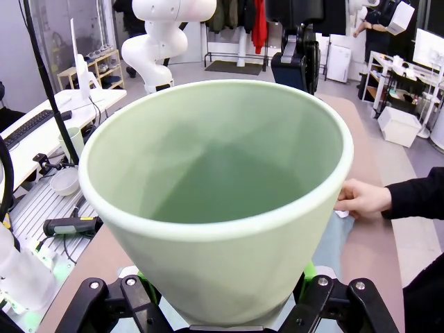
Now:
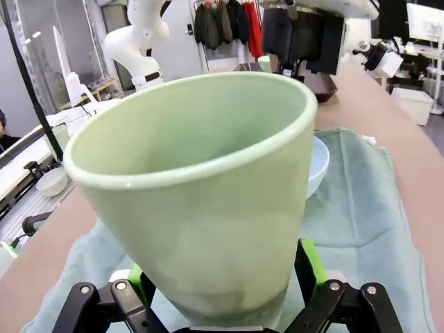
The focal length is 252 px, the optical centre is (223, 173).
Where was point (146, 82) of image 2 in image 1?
[157, 91]
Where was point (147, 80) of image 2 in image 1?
[159, 89]
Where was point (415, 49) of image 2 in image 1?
[414, 73]
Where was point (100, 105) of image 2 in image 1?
[105, 94]
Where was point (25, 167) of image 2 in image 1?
[34, 159]
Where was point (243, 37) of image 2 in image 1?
[248, 25]
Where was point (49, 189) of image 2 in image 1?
[63, 190]
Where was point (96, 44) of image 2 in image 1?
[100, 13]
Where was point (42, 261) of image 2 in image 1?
hidden
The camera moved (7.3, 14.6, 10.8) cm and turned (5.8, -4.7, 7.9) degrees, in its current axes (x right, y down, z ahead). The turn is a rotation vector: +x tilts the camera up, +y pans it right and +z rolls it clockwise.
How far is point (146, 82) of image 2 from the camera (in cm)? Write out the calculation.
In image 1: (157, 91)
Lens distortion: too large to triangulate
Estimated depth ≈ 84.3 cm
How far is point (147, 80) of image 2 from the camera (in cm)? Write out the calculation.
In image 1: (159, 89)
Lens distortion: too large to triangulate
Estimated depth ≈ 83.9 cm
